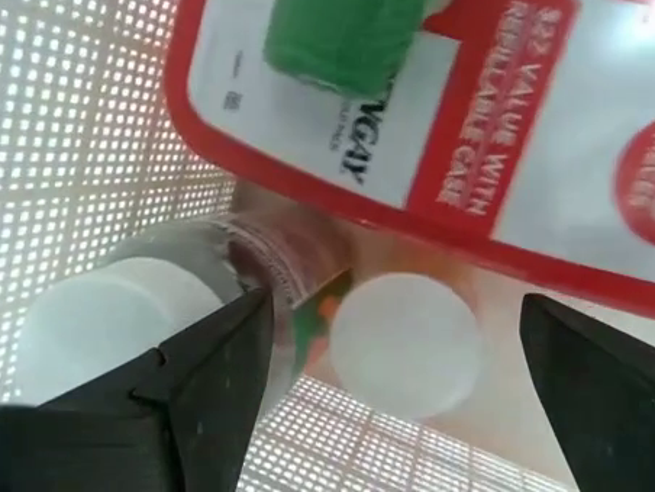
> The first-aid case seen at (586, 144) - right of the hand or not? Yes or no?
yes
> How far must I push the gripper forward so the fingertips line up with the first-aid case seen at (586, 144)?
5 millimetres
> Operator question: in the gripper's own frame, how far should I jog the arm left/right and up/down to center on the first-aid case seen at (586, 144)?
right: 38 millimetres / up: 39 millimetres
